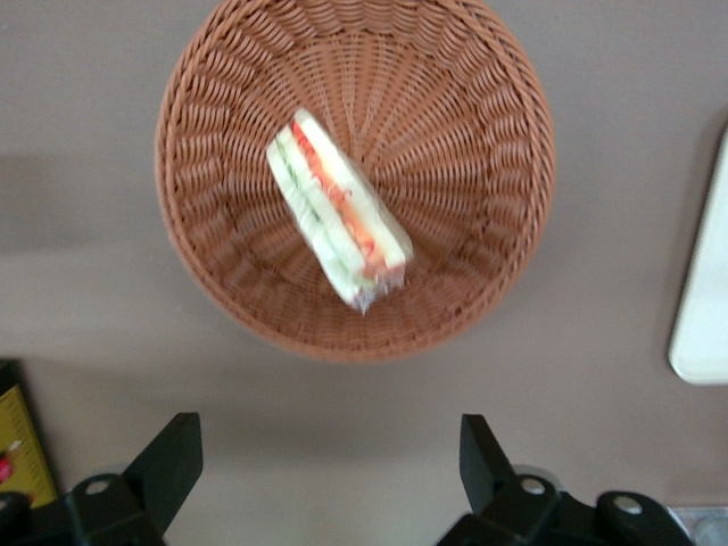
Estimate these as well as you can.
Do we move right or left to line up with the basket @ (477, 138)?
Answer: right
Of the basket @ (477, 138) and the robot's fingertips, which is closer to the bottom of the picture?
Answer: the robot's fingertips
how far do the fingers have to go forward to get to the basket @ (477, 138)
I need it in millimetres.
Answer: 216 millimetres
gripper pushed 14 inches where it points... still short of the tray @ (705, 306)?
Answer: no
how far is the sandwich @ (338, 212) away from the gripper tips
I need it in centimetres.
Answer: 16.1 centimetres
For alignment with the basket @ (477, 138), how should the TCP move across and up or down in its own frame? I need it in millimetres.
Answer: 102 millimetres to the right, 132 millimetres up
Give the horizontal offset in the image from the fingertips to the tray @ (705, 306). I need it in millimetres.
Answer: 337 millimetres to the right
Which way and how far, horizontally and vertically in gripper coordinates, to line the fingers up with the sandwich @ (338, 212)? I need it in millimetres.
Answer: 6 millimetres to the left, 74 millimetres up
